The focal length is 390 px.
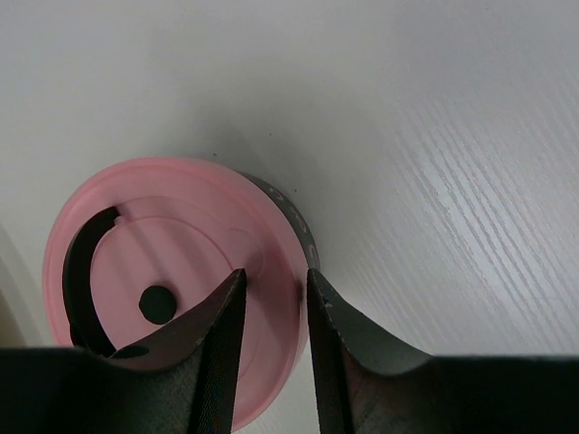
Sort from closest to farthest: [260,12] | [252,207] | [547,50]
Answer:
1. [252,207]
2. [547,50]
3. [260,12]

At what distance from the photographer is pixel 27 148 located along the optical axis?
0.26 m

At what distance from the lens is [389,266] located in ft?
0.69

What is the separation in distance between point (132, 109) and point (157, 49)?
0.04 metres

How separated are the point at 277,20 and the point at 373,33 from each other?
0.174 ft

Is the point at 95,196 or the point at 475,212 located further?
the point at 475,212

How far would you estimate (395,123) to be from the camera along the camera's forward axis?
0.667ft

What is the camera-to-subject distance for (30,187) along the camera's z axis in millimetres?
260

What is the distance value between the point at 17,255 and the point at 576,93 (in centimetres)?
34.9

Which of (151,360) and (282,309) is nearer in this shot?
(151,360)

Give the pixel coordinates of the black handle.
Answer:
(77,268)

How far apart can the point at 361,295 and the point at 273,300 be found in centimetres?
8.0

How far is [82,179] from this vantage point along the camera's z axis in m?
0.25

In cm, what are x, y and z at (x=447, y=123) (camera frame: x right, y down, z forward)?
(8.0, -4.7, 19.7)

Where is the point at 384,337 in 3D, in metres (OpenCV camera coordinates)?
(0.021, 0.027, 0.085)

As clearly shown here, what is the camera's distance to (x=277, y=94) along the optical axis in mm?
216

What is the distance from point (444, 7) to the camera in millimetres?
194

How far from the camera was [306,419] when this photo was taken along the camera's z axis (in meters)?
0.23
